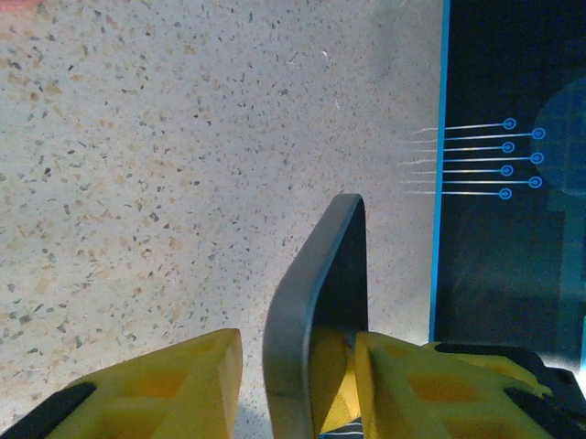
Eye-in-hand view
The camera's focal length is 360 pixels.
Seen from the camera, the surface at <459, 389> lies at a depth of 67 millimeters.
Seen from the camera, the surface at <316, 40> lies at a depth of 254 millimeters.
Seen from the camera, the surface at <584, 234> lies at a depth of 510 millimeters.
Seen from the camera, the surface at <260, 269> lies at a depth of 218 millimeters.
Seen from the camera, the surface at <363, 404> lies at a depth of 82 millimeters.
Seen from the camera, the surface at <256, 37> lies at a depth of 203 millimeters.
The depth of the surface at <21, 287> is 117 millimeters.
